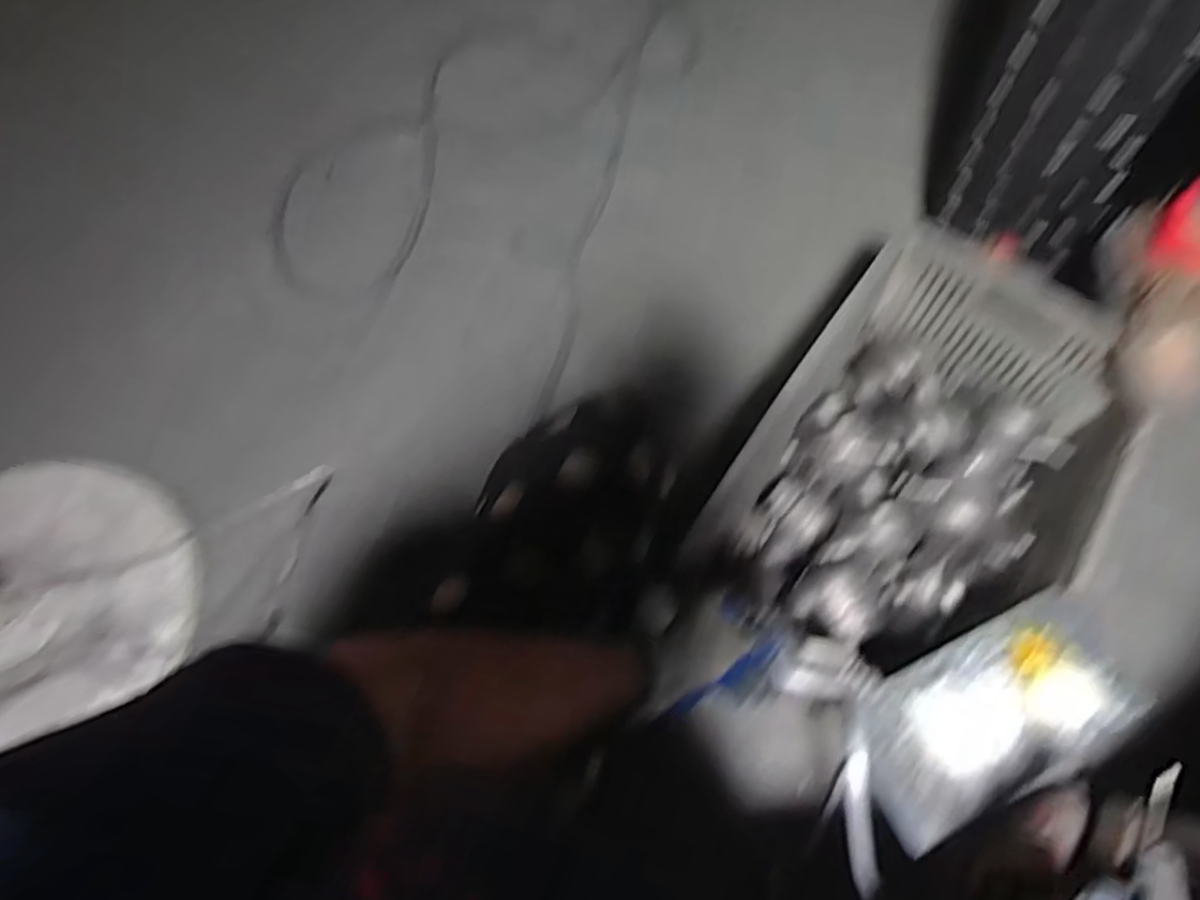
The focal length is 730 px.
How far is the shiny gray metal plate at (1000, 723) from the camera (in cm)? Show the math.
Endpoints: (870, 795), (1111, 662)
True span: about 23.3 cm
Span in the image = sqrt((1111 - 870)^2 + (795 - 662)^2) = 275 px
Depth = focal length * true span / span in the image = 730 * 23.3 / 275 = 61.9 cm
